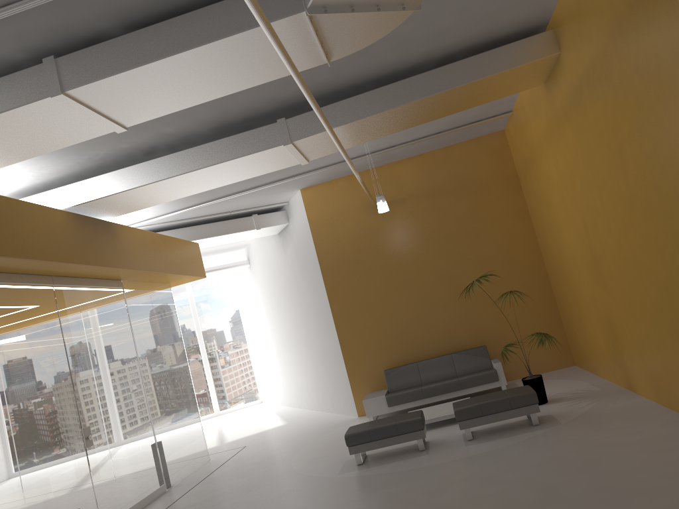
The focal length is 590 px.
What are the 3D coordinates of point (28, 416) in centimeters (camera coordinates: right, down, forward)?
(-342, 178, 647)

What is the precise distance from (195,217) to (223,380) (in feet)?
26.6

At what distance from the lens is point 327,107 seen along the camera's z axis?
7025 millimetres

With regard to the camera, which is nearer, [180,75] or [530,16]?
[180,75]

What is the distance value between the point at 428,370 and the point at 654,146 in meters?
6.36

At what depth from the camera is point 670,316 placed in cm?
560

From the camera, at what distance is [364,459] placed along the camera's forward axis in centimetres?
758

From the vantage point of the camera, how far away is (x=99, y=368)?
8026mm

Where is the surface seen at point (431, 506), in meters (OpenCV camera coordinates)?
(0.82, 2.25, 5.25)

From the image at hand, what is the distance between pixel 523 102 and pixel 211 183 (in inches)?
191

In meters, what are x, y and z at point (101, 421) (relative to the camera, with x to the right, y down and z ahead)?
(-3.13, 2.19, 7.73)

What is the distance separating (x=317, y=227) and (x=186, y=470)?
16.1ft

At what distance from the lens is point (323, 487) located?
6.79 m

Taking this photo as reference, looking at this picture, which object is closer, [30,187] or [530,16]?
[530,16]

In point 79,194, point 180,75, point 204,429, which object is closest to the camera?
point 180,75

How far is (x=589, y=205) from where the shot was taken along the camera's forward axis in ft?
23.4

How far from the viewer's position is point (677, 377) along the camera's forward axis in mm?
5859

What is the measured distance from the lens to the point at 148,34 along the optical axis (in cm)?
463

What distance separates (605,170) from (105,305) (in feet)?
22.5

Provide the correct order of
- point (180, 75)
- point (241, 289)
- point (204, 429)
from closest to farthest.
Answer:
point (180, 75) → point (204, 429) → point (241, 289)

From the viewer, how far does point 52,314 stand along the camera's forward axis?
289 inches

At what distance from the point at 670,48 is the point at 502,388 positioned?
658cm

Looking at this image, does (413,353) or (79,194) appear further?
(413,353)
